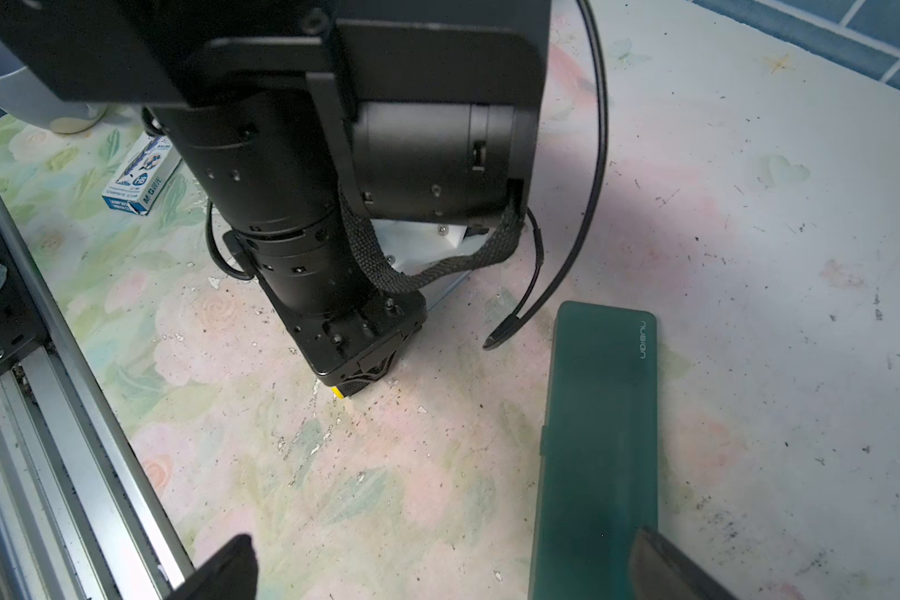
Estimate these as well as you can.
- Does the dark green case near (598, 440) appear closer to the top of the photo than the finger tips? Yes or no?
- Yes.
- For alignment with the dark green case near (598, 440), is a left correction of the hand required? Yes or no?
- No.
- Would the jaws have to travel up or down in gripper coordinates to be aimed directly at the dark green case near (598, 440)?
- Go down.
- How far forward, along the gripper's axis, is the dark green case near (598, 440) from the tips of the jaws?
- Around 12.6 cm to go.
